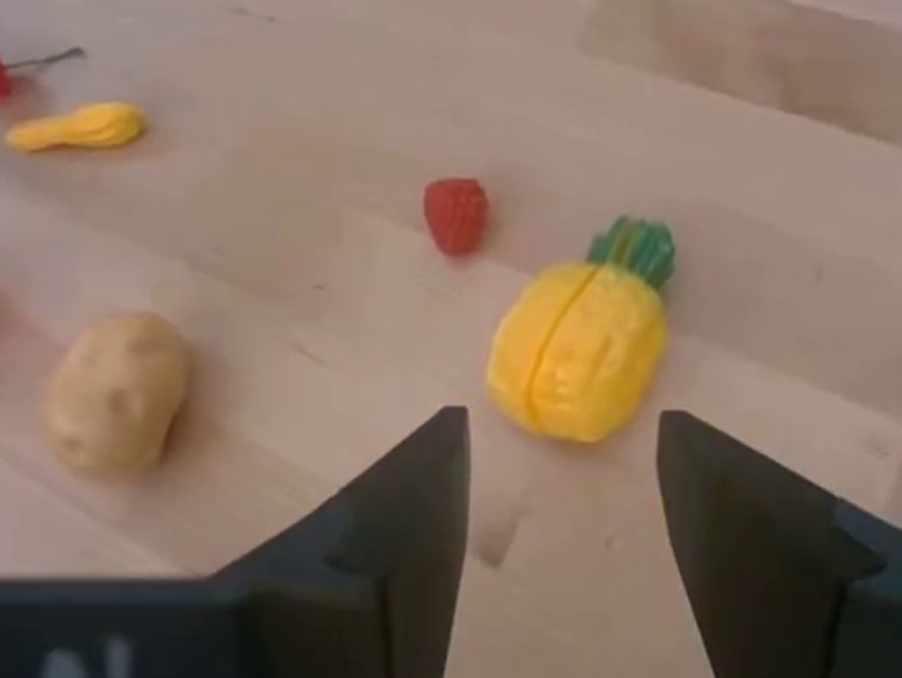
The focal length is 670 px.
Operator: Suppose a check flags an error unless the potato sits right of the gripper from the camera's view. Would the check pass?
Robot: no
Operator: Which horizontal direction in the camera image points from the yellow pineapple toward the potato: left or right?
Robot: left
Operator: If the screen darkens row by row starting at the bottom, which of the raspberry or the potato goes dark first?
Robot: the potato
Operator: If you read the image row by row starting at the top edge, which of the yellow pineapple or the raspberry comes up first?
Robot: the raspberry
